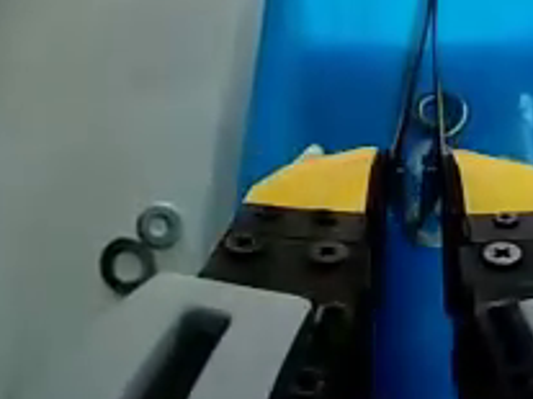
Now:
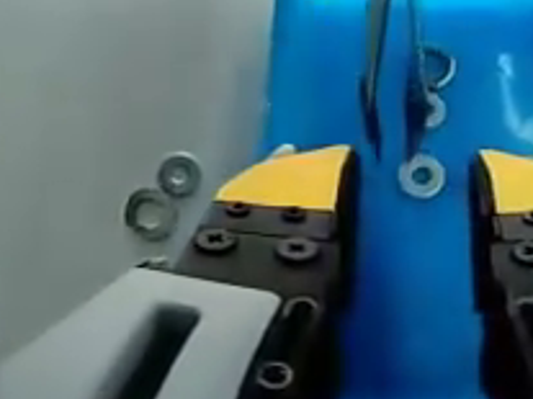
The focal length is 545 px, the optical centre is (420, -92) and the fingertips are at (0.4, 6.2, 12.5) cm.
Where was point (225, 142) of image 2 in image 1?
[210, 191]
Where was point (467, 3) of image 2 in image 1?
[484, 40]
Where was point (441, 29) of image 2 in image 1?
[456, 69]
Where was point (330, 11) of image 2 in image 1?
[332, 43]
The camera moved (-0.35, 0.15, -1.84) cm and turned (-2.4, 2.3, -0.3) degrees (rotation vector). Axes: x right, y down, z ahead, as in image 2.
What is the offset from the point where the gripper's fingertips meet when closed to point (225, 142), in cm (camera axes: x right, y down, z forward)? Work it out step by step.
Same point in image 1: (210, 191)
Lens distortion: too large to triangulate
Depth ~ 17.0 cm
Right of the camera ~ -6.9 cm
Down from the camera ~ 8.3 cm
Offset = (right, down, depth) - fingertips = (-6.9, 8.3, 17.0) - (0.4, 6.2, 12.5) = (-7.3, 2.1, 4.5) cm
Between the fingers? no
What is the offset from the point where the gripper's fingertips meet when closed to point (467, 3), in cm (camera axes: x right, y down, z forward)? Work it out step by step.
Same point in image 1: (484, 40)
Lens distortion: small
With the camera's turn undone = (484, 40) rotated by (2.4, -2.3, 0.3) degrees = (461, 16)
Parallax in y = 16 - 3 = 13 px
Pixels from centre = 16 - (-92) = 108 px
Depth = (focal length * move down - pixels from centre * move ahead) / parallax = (545 * 0.15 - 108 * (-1.84)) / 13 = (81.75 - (-198.72)) / 13 = 280.47 / 13 = 21.6 cm
Right of the camera = (x - centre x) * depth / focal length = (467 - 420) * 21.6 / 545 = 1.9 cm
Down from the camera = (y - centre y) * depth / focal length = (3 - (-92)) * 21.6 / 545 = 3.8 cm
Offset = (right, down, depth) - fingertips = (1.9, 3.8, 21.6) - (0.4, 6.2, 12.5) = (1.5, -2.4, 9.1) cm
Between the fingers? no
